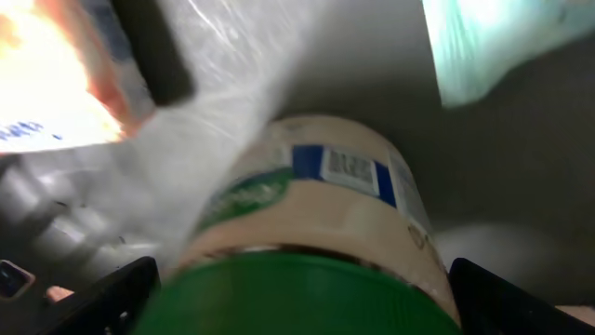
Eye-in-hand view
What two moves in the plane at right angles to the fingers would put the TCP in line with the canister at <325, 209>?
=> Right: 0.6 cm, then up: 3.8 cm.
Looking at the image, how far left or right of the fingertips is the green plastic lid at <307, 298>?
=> Right: 0.2 cm.
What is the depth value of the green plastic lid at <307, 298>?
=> About 4.8 cm.
